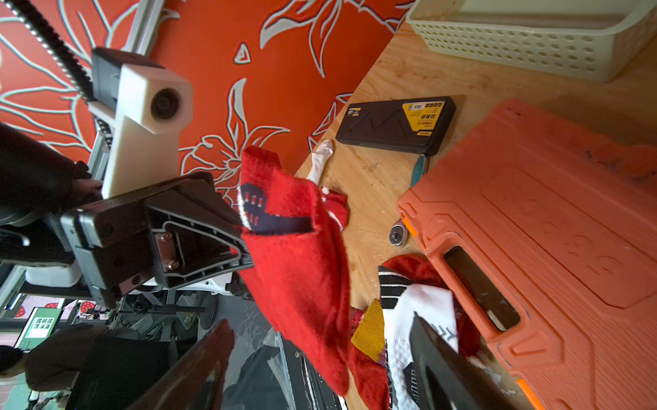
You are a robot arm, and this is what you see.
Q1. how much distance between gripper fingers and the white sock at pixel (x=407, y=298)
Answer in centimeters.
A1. 22.6cm.

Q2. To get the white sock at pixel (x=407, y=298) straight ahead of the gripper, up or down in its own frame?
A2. Down.

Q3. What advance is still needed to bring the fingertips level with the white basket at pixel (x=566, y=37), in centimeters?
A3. 21.6cm.

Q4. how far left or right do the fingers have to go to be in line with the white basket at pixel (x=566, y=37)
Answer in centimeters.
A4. Right: 24.7cm.

